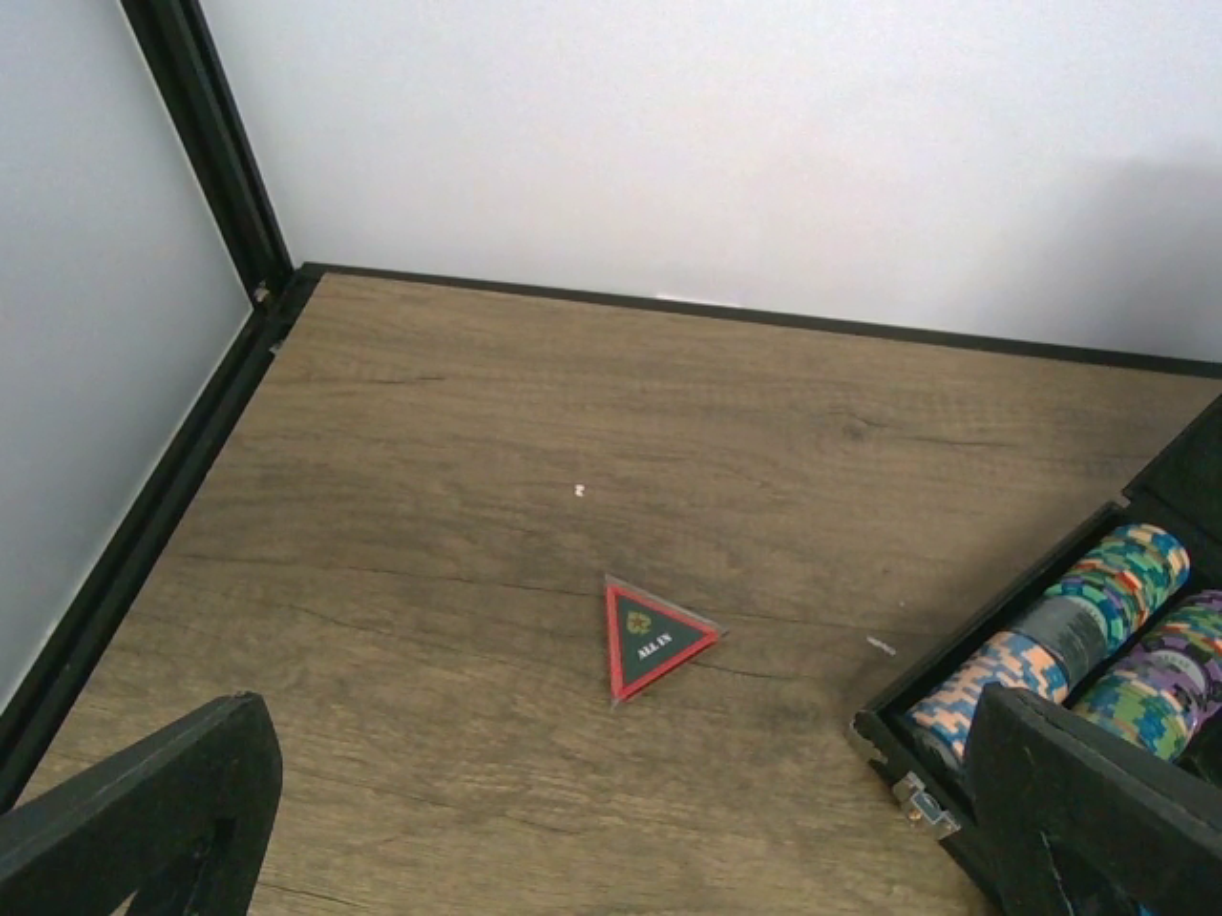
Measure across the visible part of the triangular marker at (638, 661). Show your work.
Physical span ≈ 5.5 cm
Endpoints: (622, 700), (665, 602)
Span in pixels = √((665 − 622)² + (700 − 602)²) = 107 px
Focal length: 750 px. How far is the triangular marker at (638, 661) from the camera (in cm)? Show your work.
Depth = focal length × physical span ÷ span in pixels = 750 × 5.5 ÷ 107 = 38.6 cm
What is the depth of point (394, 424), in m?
0.46
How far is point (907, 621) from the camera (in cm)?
39.1
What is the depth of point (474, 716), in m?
0.35
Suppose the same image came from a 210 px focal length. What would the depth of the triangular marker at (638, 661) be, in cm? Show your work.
Depth = focal length × physical span ÷ span in pixels = 210 × 5.5 ÷ 107 = 10.8 cm
